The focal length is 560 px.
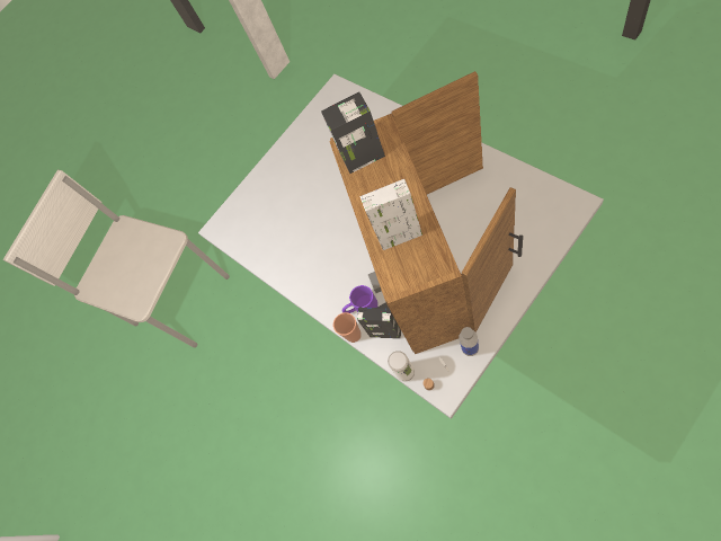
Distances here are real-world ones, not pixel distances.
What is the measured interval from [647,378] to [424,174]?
4.309ft

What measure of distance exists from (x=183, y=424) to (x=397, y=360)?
1.562 metres

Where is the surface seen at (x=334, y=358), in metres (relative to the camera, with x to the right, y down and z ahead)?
(-0.121, 0.407, 2.564)

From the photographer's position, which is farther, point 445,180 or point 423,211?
point 445,180

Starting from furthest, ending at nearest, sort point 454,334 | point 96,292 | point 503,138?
point 503,138 → point 96,292 → point 454,334

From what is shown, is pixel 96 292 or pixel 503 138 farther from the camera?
pixel 503 138

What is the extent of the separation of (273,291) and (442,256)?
1.679 meters

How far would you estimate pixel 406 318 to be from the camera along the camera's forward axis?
1.313 metres

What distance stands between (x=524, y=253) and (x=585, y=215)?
20.6cm

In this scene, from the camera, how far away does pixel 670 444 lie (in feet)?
6.983

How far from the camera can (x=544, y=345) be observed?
237.6 centimetres

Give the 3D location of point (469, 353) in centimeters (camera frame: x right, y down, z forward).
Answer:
(29.4, 22.4, 151.6)

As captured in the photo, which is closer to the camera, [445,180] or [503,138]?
[445,180]

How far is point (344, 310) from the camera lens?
162.1 cm

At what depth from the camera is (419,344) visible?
4.965ft

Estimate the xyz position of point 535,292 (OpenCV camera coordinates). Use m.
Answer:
(0.490, 0.062, 1.574)

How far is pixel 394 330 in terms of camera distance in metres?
1.540

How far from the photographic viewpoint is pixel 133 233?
2532 mm

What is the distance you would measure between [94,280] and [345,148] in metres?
1.706

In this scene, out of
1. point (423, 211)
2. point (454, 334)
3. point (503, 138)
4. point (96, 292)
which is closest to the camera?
point (423, 211)

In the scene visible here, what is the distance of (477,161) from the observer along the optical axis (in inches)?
67.66

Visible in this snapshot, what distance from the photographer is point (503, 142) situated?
281.1cm

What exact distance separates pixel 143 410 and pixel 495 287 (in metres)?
1.931
